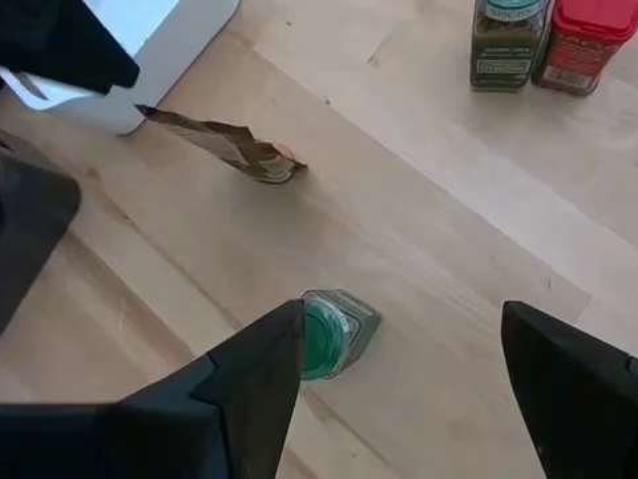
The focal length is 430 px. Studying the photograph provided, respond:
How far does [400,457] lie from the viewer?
31.4cm

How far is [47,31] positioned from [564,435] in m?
0.211

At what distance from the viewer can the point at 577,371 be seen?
2.69 inches

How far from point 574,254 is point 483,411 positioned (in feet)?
0.430

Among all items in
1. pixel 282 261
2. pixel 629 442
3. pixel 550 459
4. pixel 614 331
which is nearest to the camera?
pixel 629 442

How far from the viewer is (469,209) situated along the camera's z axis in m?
0.317

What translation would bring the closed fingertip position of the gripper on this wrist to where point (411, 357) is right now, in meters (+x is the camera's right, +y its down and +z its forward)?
(0.049, 0.070, 0.212)

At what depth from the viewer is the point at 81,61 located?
18.6cm

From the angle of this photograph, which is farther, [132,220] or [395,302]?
[132,220]

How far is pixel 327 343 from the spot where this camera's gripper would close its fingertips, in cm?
13.1

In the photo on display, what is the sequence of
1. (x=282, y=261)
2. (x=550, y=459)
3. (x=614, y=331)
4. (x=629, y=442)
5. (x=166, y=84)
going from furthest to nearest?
(x=166, y=84), (x=282, y=261), (x=614, y=331), (x=550, y=459), (x=629, y=442)

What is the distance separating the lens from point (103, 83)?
9.15 inches

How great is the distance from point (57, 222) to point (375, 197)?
0.967 feet

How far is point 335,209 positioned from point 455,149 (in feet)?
0.346

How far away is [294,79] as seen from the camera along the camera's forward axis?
374 mm

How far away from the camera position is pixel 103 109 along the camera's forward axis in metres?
0.375

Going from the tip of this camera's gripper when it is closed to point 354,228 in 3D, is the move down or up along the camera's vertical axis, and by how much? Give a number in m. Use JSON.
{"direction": "up", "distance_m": 0.028}

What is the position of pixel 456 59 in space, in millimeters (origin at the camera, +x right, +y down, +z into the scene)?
(110, -143, 332)

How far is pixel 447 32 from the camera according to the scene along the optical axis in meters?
0.337

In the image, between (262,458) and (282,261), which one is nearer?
(262,458)

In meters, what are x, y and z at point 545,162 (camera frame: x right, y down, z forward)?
(0.168, -0.057, 0.303)

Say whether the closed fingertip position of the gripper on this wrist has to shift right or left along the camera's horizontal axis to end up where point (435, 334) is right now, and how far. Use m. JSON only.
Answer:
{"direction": "right", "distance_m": 0.066}

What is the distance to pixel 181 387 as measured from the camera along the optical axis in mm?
64

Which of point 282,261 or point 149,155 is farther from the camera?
point 149,155

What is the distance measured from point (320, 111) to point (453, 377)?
238 mm

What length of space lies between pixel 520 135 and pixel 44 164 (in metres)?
0.410

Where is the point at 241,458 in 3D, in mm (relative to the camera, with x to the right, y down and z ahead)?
(-12, 33, 66)
